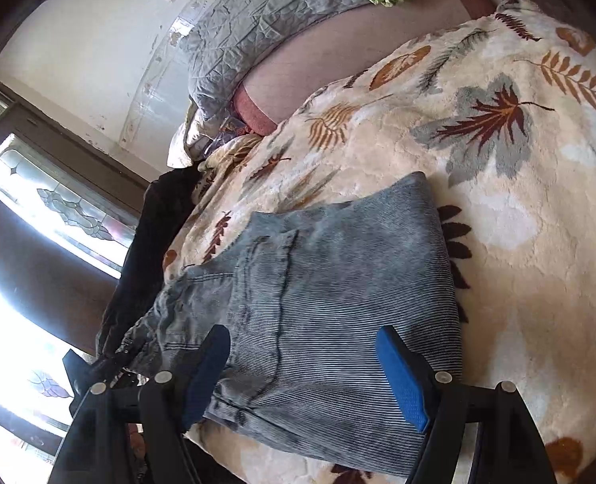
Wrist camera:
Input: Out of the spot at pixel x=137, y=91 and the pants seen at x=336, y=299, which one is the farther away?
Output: the spot at pixel x=137, y=91
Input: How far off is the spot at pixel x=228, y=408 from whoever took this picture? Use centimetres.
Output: roughly 15.0cm
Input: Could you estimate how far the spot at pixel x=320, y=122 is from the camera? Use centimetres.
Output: roughly 37.9cm
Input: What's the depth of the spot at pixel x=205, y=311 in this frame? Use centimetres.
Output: roughly 27.5cm
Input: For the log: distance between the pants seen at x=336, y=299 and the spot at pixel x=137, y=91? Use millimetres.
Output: roughly 1290mm
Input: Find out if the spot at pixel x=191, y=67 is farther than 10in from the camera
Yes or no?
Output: yes
